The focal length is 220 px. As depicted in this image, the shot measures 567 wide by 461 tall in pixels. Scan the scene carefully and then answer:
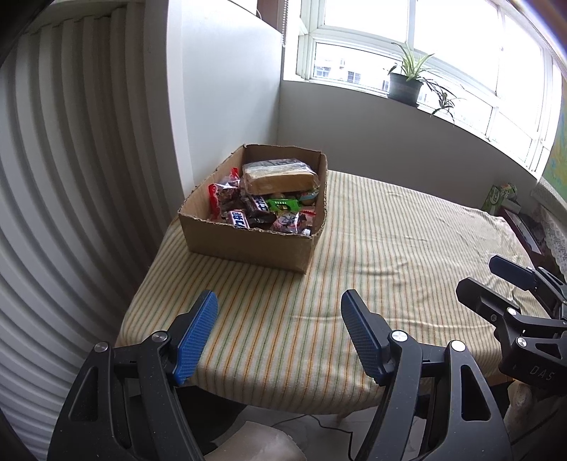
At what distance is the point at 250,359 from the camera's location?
176mm

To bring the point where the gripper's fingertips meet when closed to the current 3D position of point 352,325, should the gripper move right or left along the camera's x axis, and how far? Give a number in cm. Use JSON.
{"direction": "right", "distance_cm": 3.5}

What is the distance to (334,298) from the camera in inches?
9.07

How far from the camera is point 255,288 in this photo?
237mm

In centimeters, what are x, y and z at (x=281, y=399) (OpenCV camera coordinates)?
(0.2, 15.1, 16.0)

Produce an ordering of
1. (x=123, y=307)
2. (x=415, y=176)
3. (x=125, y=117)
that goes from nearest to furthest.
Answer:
(x=125, y=117) < (x=123, y=307) < (x=415, y=176)

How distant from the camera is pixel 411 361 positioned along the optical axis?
0.06m

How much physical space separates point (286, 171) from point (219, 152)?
162 millimetres

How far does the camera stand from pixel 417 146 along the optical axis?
71.5 cm

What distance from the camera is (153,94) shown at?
201mm

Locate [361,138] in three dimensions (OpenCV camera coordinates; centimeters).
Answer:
(32.5, -38.9, 76.7)

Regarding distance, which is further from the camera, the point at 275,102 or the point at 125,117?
the point at 275,102

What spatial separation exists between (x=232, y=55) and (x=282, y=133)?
525 millimetres

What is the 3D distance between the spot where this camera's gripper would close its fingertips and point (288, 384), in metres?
0.10

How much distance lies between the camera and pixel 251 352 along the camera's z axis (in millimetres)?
180

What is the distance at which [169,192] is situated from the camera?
30.6cm

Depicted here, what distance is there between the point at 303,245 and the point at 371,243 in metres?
0.14

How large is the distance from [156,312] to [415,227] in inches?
16.60

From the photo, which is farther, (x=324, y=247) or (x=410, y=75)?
(x=410, y=75)

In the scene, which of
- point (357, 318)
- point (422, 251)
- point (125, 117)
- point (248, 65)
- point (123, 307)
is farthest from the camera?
point (248, 65)

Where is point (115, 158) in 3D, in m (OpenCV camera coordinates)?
(-0.272, -0.127, 0.269)

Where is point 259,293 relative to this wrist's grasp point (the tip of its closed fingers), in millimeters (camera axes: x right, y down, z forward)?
(-22, 28, 102)

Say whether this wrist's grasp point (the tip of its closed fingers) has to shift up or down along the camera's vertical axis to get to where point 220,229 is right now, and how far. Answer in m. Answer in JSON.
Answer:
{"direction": "up", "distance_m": 0.041}

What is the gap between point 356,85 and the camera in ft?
3.93

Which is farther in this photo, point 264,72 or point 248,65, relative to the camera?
point 264,72

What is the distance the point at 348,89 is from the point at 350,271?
0.73 m

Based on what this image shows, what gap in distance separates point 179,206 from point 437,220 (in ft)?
1.61
